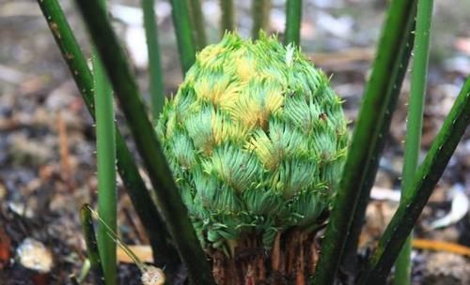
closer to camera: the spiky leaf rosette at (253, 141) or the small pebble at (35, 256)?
The spiky leaf rosette
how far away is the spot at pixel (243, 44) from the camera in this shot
94.0 cm
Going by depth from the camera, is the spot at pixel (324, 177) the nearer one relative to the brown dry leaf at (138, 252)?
Yep
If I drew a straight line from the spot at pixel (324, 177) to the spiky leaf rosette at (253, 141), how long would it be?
6.7 cm
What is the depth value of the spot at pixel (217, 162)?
90.4 cm
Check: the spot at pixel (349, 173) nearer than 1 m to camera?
Yep
